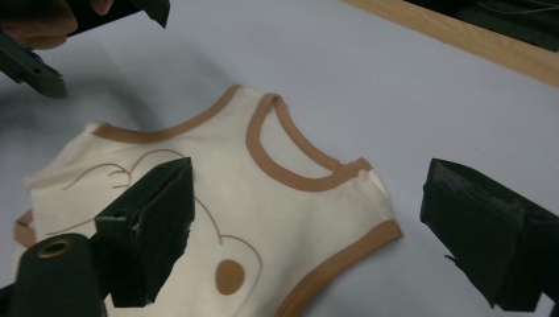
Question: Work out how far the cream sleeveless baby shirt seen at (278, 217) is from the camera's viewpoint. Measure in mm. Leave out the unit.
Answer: 217

